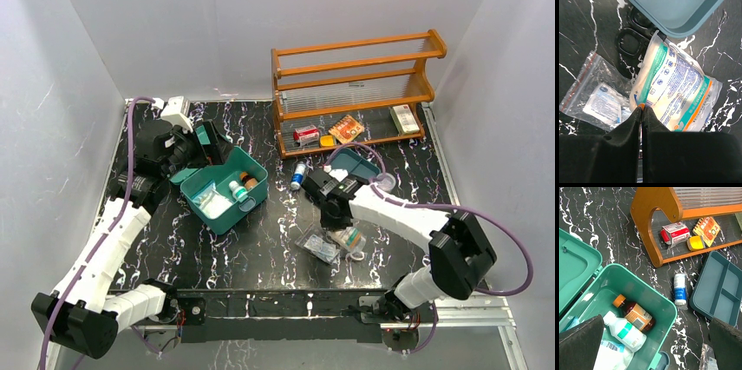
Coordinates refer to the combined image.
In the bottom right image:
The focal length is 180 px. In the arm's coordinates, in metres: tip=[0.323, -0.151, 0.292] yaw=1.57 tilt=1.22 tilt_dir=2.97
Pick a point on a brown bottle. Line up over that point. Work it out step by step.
Brown bottle: at (634, 315)
Spot straight below the gripper: (605, 341)
Gap right in the picture ≈ 0.053 m
Gap up in the picture ≈ 0.055 m
Picture right, in the arm's axes = (cos(yaw), sin(yaw)) = (cos(1.57), sin(1.57)) = (0.001, 1.000)
Picture up, in the arm's axes = (-sin(yaw), cos(yaw)) = (-1.000, 0.001)
Move = gap right * picture right + gap up * picture up = 0.053 * (0.001, 1.000) + 0.055 * (-1.000, 0.001) = (-0.055, 0.053) m
Target = tip + move = (0.323, -0.151) + (-0.055, 0.053) = (0.268, -0.098) m
Distance to move = sqrt((-0.055)^2 + 0.053^2) = 0.076 m
Already lined up (within 0.02 m)? 0.076 >= 0.02, so no
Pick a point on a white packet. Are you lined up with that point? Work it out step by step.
White packet: at (608, 369)
Spot straight below the gripper: (605, 341)
Gap right in the picture ≈ 0.007 m
Gap up in the picture ≈ -0.054 m
Picture right, in the arm's axes = (cos(yaw), sin(yaw)) = (cos(1.57), sin(1.57)) = (0.001, 1.000)
Picture up, in the arm's axes = (-sin(yaw), cos(yaw)) = (-1.000, 0.001)
Move = gap right * picture right + gap up * picture up = 0.007 * (0.001, 1.000) + (-0.054) * (-1.000, 0.001) = (0.054, 0.007) m
Target = tip + move = (0.323, -0.151) + (0.054, 0.007) = (0.377, -0.144) m
Distance to move = sqrt(0.054^2 + 0.007^2) = 0.054 m
Lined up (within 0.02 m)? 0.054 >= 0.02, so no
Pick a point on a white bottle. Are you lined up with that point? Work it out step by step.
White bottle: at (624, 332)
Spot straight below the gripper: (605, 341)
Gap right in the picture ≈ 0.033 m
Gap up in the picture ≈ 0.017 m
Picture right, in the arm's axes = (cos(yaw), sin(yaw)) = (cos(1.57), sin(1.57)) = (0.001, 1.000)
Picture up, in the arm's axes = (-sin(yaw), cos(yaw)) = (-1.000, 0.001)
Move = gap right * picture right + gap up * picture up = 0.033 * (0.001, 1.000) + 0.017 * (-1.000, 0.001) = (-0.017, 0.033) m
Target = tip + move = (0.323, -0.151) + (-0.017, 0.033) = (0.306, -0.118) m
Distance to move = sqrt((-0.017)^2 + 0.033^2) = 0.037 m
Lined up (within 0.02 m)? 0.037 >= 0.02, so no
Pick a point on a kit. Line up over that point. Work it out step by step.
Kit: at (651, 347)
Spot straight below the gripper: (605, 341)
Gap right in the picture ≈ 0.076 m
Gap up in the picture ≈ -0.014 m
Picture right, in the arm's axes = (cos(yaw), sin(yaw)) = (cos(1.57), sin(1.57)) = (0.001, 1.000)
Picture up, in the arm's axes = (-sin(yaw), cos(yaw)) = (-1.000, 0.001)
Move = gap right * picture right + gap up * picture up = 0.076 * (0.001, 1.000) + (-0.014) * (-1.000, 0.001) = (0.014, 0.076) m
Target = tip + move = (0.323, -0.151) + (0.014, 0.076) = (0.337, -0.075) m
Distance to move = sqrt(0.014^2 + 0.076^2) = 0.077 m
Already lined up (within 0.02 m)? 0.077 >= 0.02, so no
